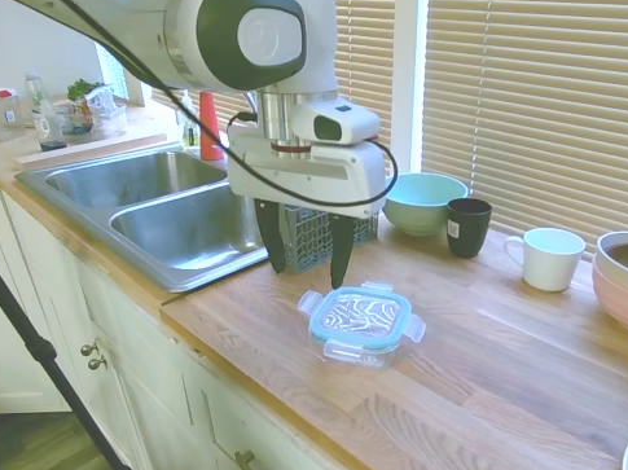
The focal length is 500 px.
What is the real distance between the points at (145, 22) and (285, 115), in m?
0.14
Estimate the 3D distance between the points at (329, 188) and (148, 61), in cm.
20.4
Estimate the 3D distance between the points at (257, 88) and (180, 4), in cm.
8.4
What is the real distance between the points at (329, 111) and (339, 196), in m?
0.09
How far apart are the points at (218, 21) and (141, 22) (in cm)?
9.4
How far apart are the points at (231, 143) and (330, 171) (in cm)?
13.7
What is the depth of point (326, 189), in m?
0.54
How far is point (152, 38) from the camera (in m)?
0.43
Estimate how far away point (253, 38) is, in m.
0.41
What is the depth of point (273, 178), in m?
0.57
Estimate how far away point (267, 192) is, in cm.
58.1
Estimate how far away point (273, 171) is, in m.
0.56
